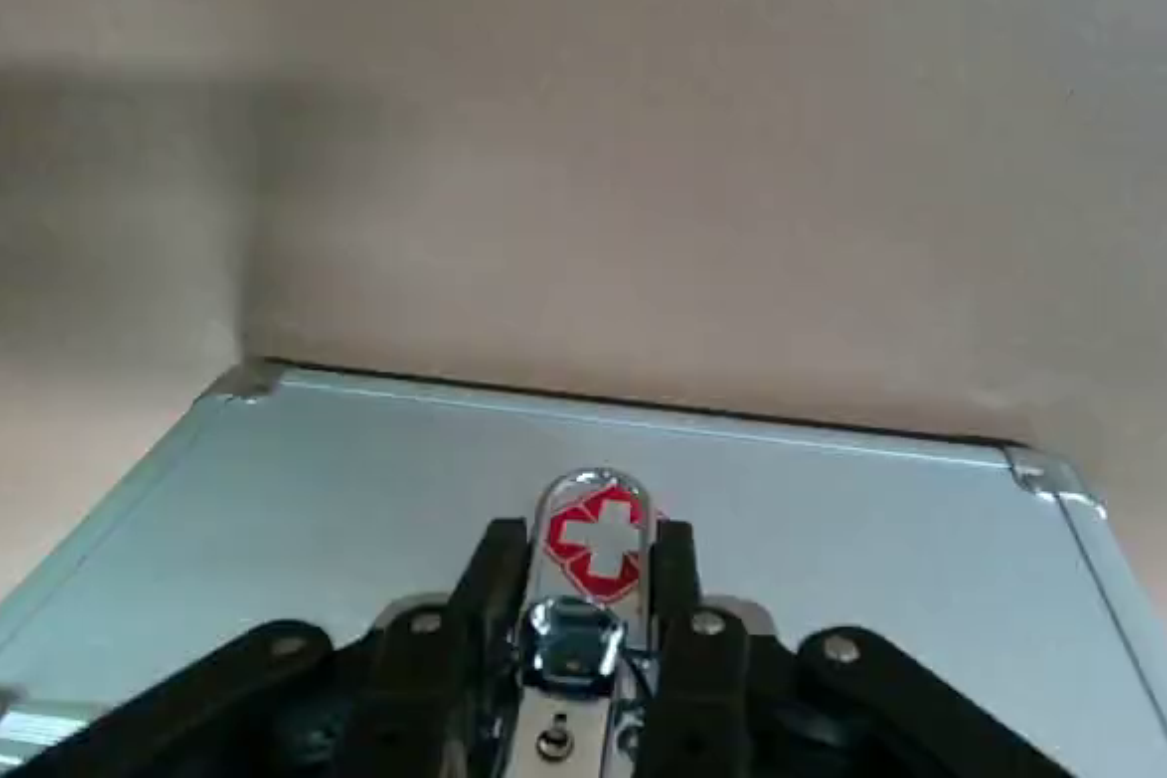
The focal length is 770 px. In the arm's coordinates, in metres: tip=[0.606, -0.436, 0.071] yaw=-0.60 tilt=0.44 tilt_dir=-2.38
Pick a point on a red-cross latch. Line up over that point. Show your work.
Red-cross latch: pixel (595, 540)
Going straight down, the gripper lands at: (592, 561)
Error right in the image ≈ -0.001 m
Error up in the image ≈ -0.003 m
Image right, in the arm's axes = (cos(yaw), sin(yaw)) = (cos(-0.60), sin(-0.60)) = (0.825, -0.565)
Image up, in the arm's axes = (-sin(yaw), cos(yaw)) = (0.565, 0.825)
Move = error right × image right + error up × image up = -0.001 × (0.825, -0.565) + (-0.003) × (0.565, 0.825) = (-0.003, -0.002) m
Target = tip + move = (0.606, -0.436) + (-0.003, -0.002) = (0.603, -0.438) m
Distance to move = √((-0.003)² + (-0.002)²) = 0.004 m
Lined up before the move (within 0.02 m)? 0.004 < 0.02, so yes
